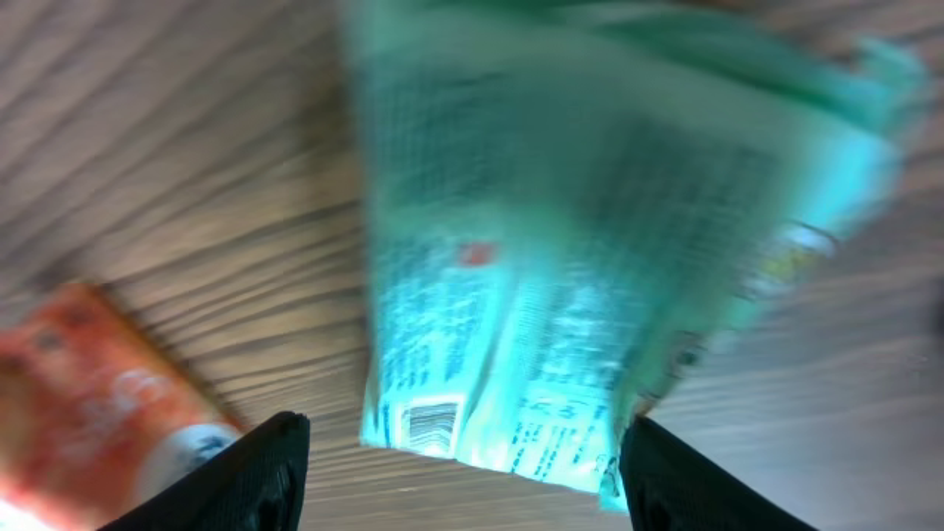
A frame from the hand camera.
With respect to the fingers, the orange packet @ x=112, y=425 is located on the left.
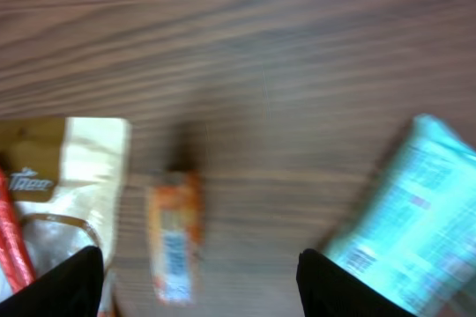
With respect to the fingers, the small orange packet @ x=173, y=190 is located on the left.
